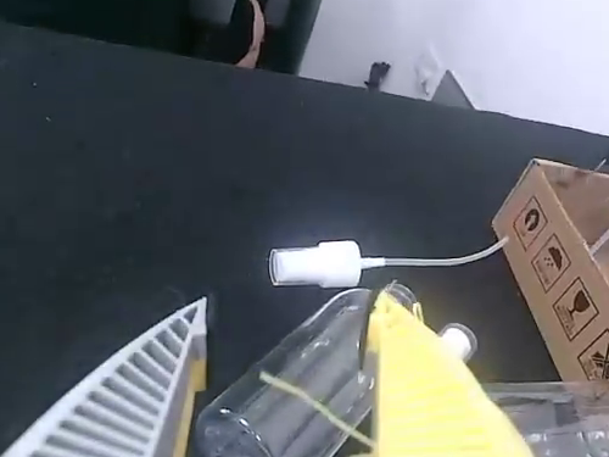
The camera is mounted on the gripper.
Of pixel (161, 254) and pixel (439, 272), the one with the larger depth is pixel (439, 272).
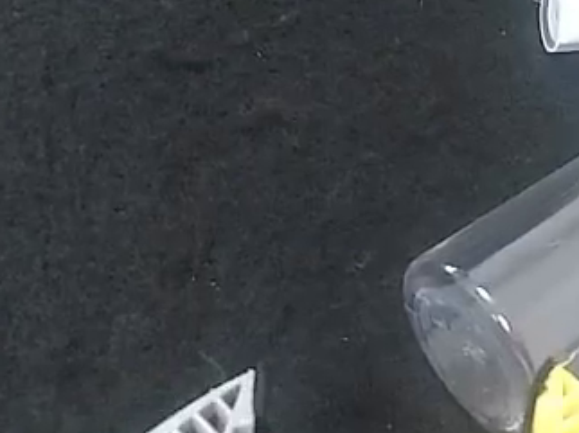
Of pixel (502, 218) and pixel (71, 189), the one with the larger depth is pixel (71, 189).
